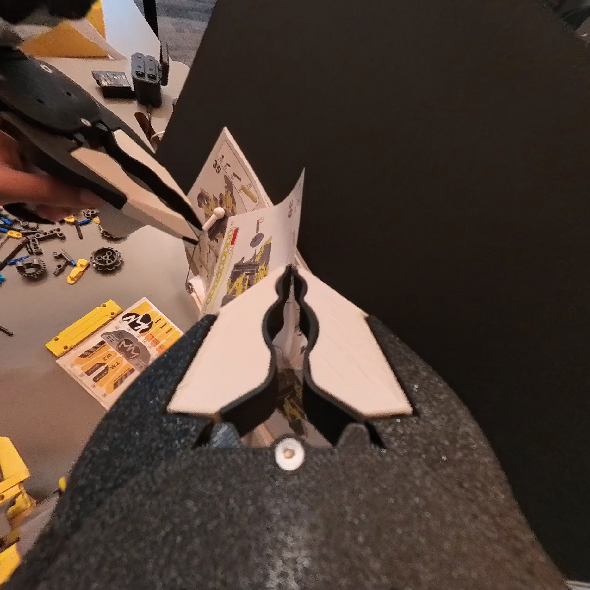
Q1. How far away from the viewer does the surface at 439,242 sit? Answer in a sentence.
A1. The camera is 14 cm from the surface at 439,242.

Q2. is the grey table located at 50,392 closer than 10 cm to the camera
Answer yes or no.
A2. no

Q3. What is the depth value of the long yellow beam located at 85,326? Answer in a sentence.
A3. It's 34 cm away.

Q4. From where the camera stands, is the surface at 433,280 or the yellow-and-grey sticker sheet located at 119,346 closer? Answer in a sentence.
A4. The surface at 433,280 is in front.

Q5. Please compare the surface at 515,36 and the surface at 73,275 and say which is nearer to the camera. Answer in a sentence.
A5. It's the surface at 515,36.

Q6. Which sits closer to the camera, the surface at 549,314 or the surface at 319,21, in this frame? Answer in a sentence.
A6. That would be the surface at 549,314.

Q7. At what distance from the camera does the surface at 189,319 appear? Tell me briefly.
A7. About 40 cm from the camera.

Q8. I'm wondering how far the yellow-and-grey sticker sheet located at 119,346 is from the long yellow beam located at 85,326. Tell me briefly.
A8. Around 5 cm, point to point.

